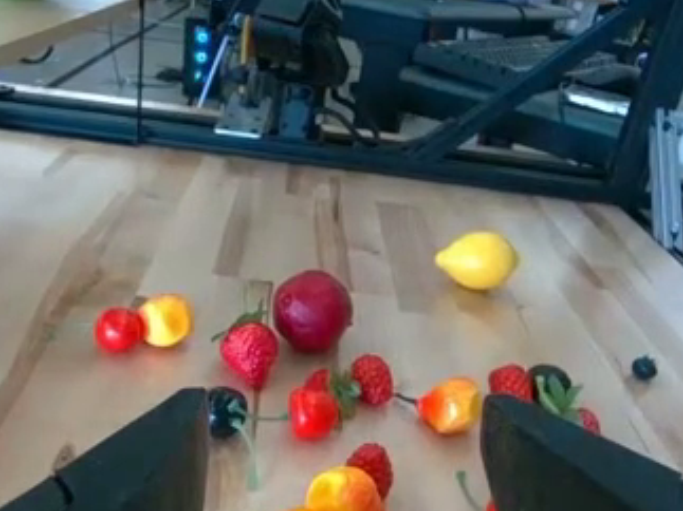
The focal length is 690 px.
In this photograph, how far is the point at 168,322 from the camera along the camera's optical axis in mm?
388

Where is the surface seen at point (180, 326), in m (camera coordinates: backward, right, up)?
(-0.392, -0.094, -0.041)

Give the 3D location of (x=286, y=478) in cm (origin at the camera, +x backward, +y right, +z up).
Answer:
(-31.7, -2.6, -10.6)

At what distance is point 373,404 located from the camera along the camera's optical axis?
1.244ft

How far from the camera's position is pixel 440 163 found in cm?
76.7

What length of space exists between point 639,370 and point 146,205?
0.393 meters

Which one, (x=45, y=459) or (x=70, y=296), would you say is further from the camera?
(x=70, y=296)

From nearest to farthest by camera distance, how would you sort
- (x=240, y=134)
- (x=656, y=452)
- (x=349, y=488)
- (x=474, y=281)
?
(x=349, y=488) → (x=656, y=452) → (x=474, y=281) → (x=240, y=134)

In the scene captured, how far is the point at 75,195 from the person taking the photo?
56.2cm

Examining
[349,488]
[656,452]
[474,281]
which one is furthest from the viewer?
[474,281]

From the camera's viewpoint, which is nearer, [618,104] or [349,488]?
[349,488]

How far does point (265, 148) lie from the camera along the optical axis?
2.410 feet

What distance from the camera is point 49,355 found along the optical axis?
369 millimetres

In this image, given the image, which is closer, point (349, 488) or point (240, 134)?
point (349, 488)

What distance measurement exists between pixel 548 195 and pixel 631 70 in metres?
0.183

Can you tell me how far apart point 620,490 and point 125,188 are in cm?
57.0

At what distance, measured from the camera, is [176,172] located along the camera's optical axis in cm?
64.4

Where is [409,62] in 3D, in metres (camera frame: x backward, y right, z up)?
(-1.019, 0.095, 0.278)

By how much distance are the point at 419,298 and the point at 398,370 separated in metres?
0.097

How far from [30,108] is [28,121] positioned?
0.058ft

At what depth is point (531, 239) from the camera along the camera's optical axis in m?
0.640

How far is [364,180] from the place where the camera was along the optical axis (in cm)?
71.0

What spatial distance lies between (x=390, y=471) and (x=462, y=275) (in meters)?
0.250
